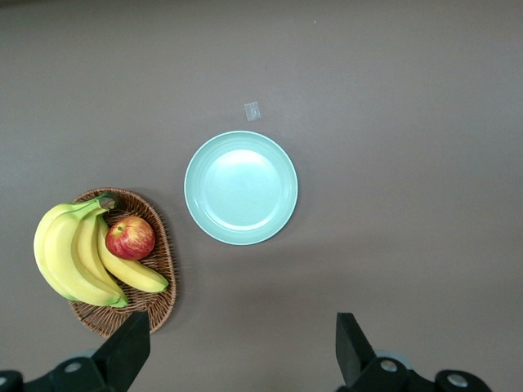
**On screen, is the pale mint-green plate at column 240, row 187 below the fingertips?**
no

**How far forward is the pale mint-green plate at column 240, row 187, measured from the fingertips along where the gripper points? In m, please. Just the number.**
0.408

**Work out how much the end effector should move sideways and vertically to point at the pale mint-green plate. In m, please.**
0.032 to the left; 0.048 up

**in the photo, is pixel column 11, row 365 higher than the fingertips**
no

